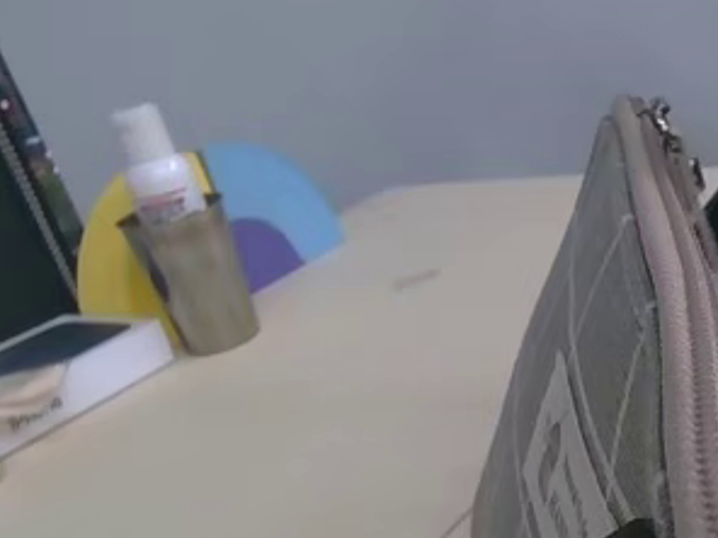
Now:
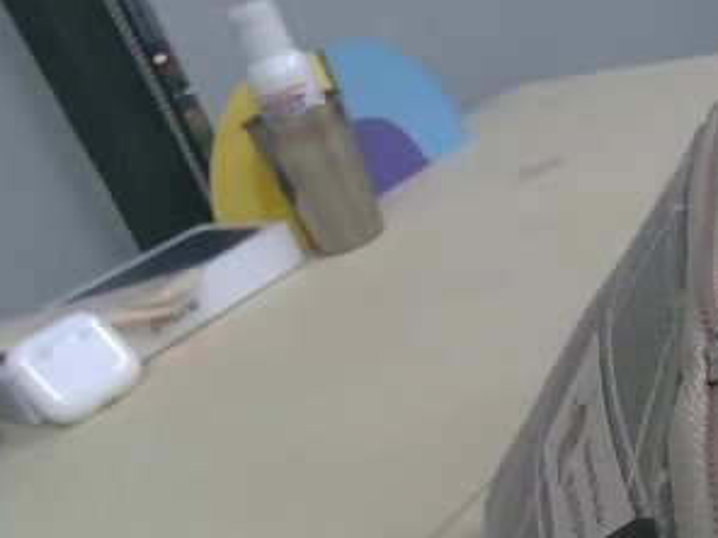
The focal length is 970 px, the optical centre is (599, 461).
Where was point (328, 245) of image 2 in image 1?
[202, 345]
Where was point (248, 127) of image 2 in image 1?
[123, 225]
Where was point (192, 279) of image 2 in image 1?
[57, 377]
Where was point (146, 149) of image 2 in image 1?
[1, 226]
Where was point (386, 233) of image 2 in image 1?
[263, 334]
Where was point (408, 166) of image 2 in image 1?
[284, 265]
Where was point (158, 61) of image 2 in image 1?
[21, 141]
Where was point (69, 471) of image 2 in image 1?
out of view
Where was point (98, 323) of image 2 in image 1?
out of view
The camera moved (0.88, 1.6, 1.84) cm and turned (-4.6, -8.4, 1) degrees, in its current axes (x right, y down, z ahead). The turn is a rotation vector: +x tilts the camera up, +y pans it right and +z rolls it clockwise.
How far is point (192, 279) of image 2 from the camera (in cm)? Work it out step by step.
In image 1: (57, 377)
Lens distortion: small
Corrected for the turn = (57, 377) rotated by (4.6, 8.4, -1) degrees = (225, 314)
Shift in y = 314 − 279 = 35 px
Pixels from centre = 314 − 461 = -147 px
Depth = (focal length × move down − pixels from centre × move ahead) / shift = (970 × 1.6 − (-147) × 1.84) / 35 = (1552 − (-270.48)) / 35 = 1822.48 / 35 = 52.1 cm
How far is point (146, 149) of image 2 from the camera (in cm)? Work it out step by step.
In image 1: (1, 226)
Lens distortion: too large to triangulate
Estimated depth ≈ 82.5 cm
